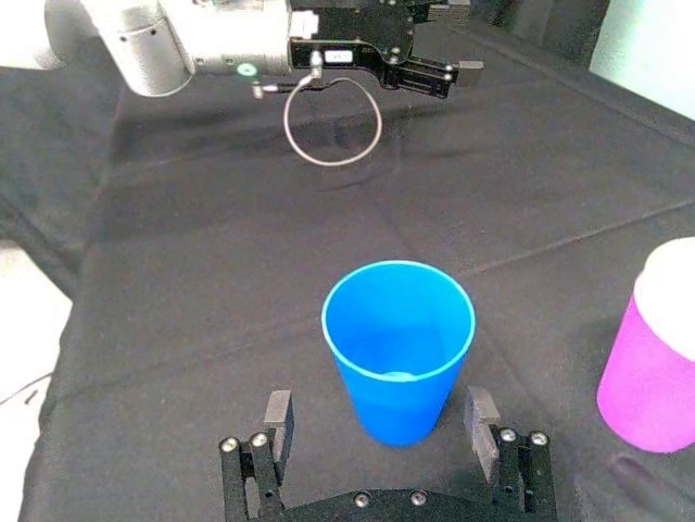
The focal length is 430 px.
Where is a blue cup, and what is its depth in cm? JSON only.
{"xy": [396, 318], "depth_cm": 22.1}
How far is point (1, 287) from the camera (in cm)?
99.0
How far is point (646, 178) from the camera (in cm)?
37.2
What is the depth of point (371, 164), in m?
0.420
